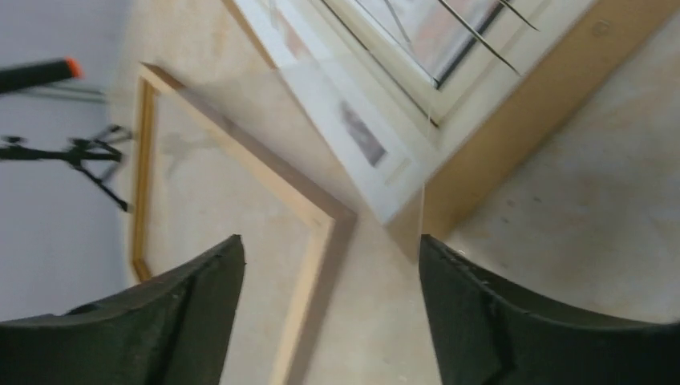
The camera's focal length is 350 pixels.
If we only count the gripper's forward direction, how far is the brown backing board at (513, 136) from the fingertips? A rough figure will do.
=> 0.02 metres
Where's the brown backing board at (513, 136) relative to the claw, left or right?
=> Right
